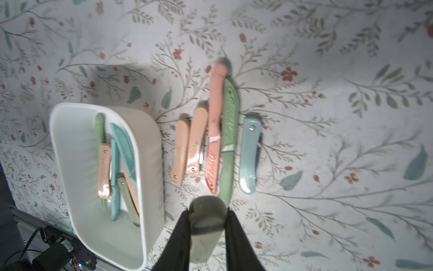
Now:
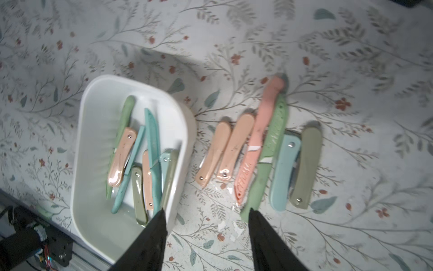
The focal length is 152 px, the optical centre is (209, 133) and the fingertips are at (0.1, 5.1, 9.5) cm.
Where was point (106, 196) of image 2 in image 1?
[103, 207]
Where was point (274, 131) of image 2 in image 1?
[229, 118]
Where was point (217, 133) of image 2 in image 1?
[177, 131]
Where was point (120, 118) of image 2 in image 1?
[95, 136]
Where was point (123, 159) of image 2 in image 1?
[106, 172]
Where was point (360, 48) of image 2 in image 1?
[293, 9]
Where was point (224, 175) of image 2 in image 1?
[193, 169]
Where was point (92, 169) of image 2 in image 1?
[84, 186]
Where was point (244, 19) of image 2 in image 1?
[175, 11]
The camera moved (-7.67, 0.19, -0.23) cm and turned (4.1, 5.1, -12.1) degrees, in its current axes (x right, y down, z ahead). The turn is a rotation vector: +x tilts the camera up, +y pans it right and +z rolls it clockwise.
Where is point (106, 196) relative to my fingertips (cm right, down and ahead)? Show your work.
In image 1: (103, 207)
Lens distortion: small
Without the rotation = (103, 207) rotated by (-4.1, -5.1, 12.1) degrees = (61, 199)
Parallax in x = 61 - 106 = -45 px
Pixels from centre = 61 - 209 = -148 px
Depth = (focal length * move right - pixels from centre * move ahead) / parallax = (152 * (-7.67) - (-148) * (-0.23)) / (-45) = (-1165.84 - 34.04) / (-45) = -1199.88 / (-45) = 26.7 cm
Right of the camera ~ -18.1 cm
Down from the camera ~ 10.4 cm
From the fingertips = (right, down, depth) - fingertips = (-18.1, 10.4, 26.7) - (0.1, 5.1, 9.5) = (-18.2, 5.3, 17.2) cm
Is that point where the fingertips would close? no
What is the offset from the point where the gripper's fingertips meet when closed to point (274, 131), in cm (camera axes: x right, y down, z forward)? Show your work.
In image 1: (229, 118)
Lens distortion: small
Without the rotation = (229, 118) rotated by (-4.1, -5.1, 12.1) degrees = (217, 132)
Parallax in x = 217 - 274 = -57 px
Pixels from centre = 217 - 209 = 8 px
Depth = (focal length * move right - pixels from centre * move ahead) / parallax = (152 * (-7.67) - 8 * (-0.23)) / (-57) = (-1165.84 - (-1.84)) / (-57) = -1164 / (-57) = 20.4 cm
Right of the camera = (x - centre x) * depth / focal length = (274 - 209) * 20.4 / 152 = 8.7 cm
Down from the camera = (y - centre y) * depth / focal length = (131 - 133) * 20.4 / 152 = -0.3 cm
From the fingertips = (right, down, depth) - fingertips = (8.7, -0.3, 20.4) - (0.1, 5.1, 9.5) = (8.6, -5.4, 10.9) cm
Is that point where the fingertips would close? no
